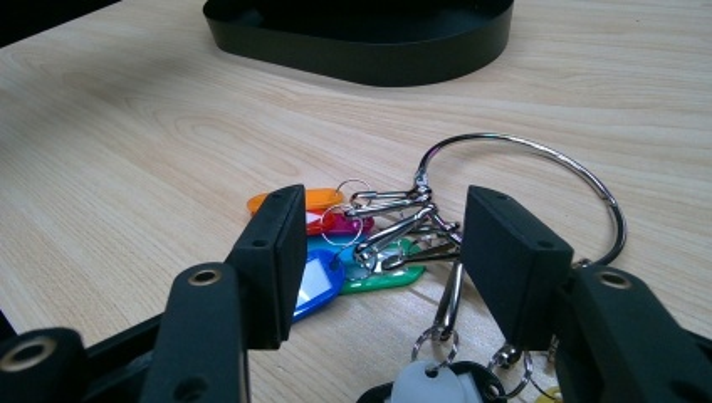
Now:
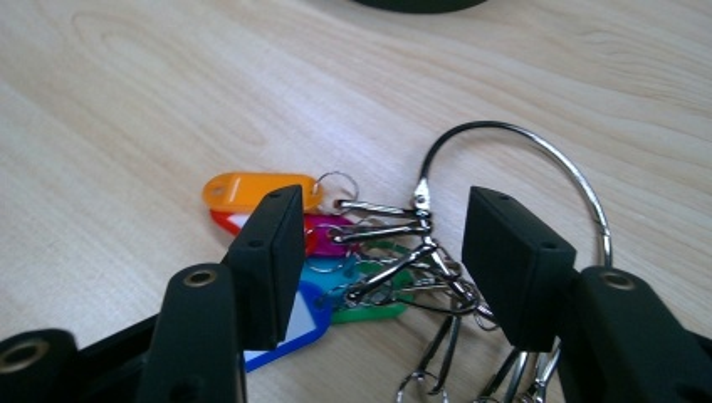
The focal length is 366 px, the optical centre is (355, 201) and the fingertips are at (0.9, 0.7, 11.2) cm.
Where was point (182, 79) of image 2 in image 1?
[242, 143]
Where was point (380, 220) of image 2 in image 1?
[387, 202]
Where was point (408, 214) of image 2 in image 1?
[411, 194]
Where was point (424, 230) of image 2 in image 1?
[424, 199]
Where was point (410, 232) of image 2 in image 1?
[413, 203]
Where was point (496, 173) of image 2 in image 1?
[496, 173]
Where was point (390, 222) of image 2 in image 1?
[395, 201]
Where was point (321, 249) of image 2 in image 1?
[336, 227]
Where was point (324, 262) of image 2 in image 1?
[339, 238]
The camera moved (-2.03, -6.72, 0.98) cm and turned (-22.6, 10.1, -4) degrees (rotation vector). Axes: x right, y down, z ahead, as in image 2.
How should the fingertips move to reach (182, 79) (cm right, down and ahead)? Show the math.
Match in image 1: (242, 143)
Lens distortion: small
With the camera's turn undone = (242, 143) rotated by (22.6, -10.1, 4) degrees = (150, -51)
Parallax in y = -51 - 79 = -130 px
Pixels from centre = -51 - 201 = -252 px
Depth = (focal length * move down - pixels from centre * move ahead) / parallax = (366 * (-6.72) - (-252) * 0.98) / (-130) = (-2459.52 - (-246.96)) / (-130) = -2212.56 / (-130) = 17.0 cm
Right of the camera = (x - centre x) * depth / focal length = (182 - 355) * 17.0 / 366 = -8.0 cm
Down from the camera = (y - centre y) * depth / focal length = (79 - 201) * 17.0 / 366 = -5.7 cm
From the fingertips = (right, down, depth) - fingertips = (-8.0, -5.7, 17.0) - (0.9, 0.7, 11.2) = (-8.9, -6.4, 5.8) cm
Is that point where the fingertips would close? no
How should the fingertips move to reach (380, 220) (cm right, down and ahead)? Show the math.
Match in image 1: (387, 202)
Lens distortion: small
With the camera's turn undone = (387, 202) rotated by (22.6, -10.1, 4) degrees = (327, 50)
Parallax in y = 50 - 220 = -170 px
Pixels from centre = 50 - 201 = -151 px
Depth = (focal length * move down - pixels from centre * move ahead) / parallax = (366 * (-6.72) - (-151) * 0.98) / (-170) = (-2459.52 - (-147.98)) / (-170) = -2311.54 / (-170) = 13.6 cm
Right of the camera = (x - centre x) * depth / focal length = (380 - 355) * 13.6 / 366 = 0.9 cm
Down from the camera = (y - centre y) * depth / focal length = (220 - 201) * 13.6 / 366 = 0.7 cm
From the fingertips = (right, down, depth) - fingertips = (0.9, 0.7, 13.6) - (0.9, 0.7, 11.2) = (0.0, 0.0, 2.4) cm
Is that point where the fingertips would close? no
